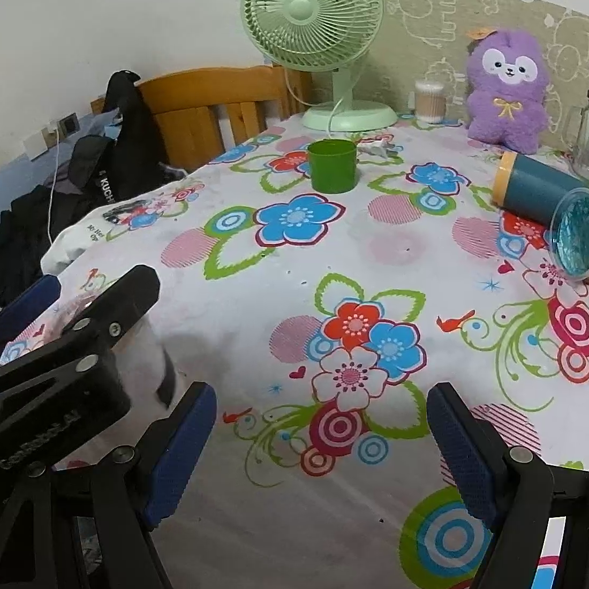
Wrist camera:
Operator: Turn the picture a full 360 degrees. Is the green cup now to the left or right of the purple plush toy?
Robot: left
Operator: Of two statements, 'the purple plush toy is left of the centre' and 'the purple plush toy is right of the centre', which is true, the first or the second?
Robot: the second
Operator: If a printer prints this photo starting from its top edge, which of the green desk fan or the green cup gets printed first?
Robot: the green desk fan
